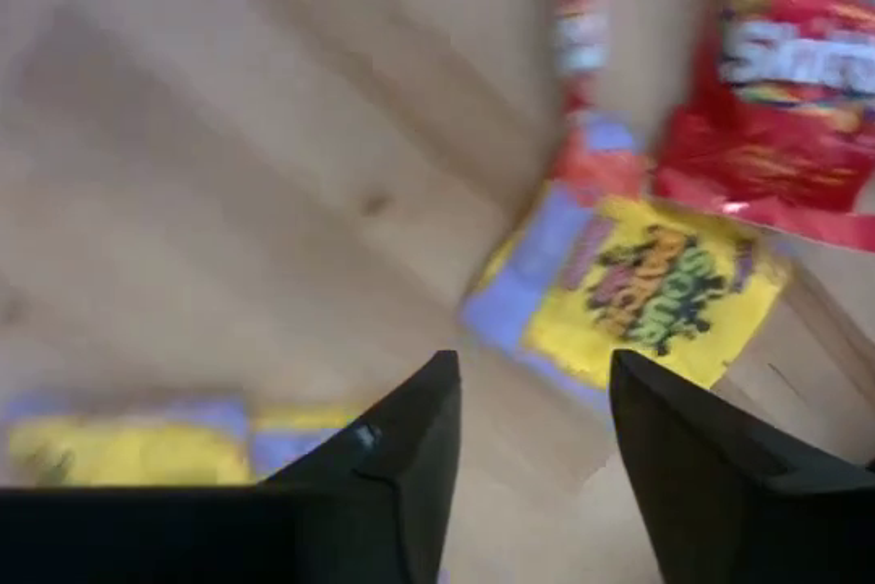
**Question:** If a sheet slid horizontally across the camera's lens and covered the yellow packet at (657, 292) before the red packet at (794, 98), which side did it come in from, right or left?
**Answer:** left

**Question:** Would the claim 'the yellow packet at (657, 292) sits to the left of the red packet at (794, 98) from the camera's view' be accurate?
**Answer:** yes

